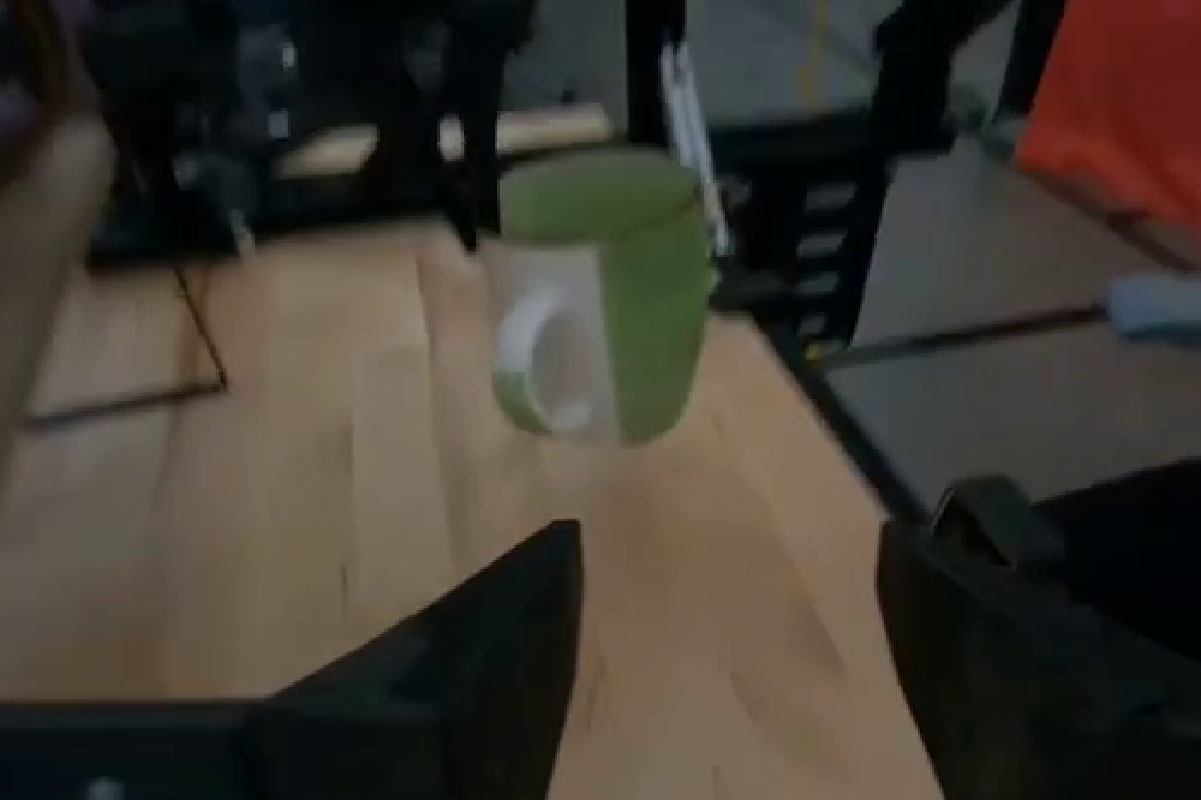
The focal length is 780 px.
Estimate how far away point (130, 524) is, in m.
0.355
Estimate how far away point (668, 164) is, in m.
0.313
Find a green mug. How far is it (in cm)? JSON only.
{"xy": [596, 291], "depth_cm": 27.1}
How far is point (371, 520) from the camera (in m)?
0.364
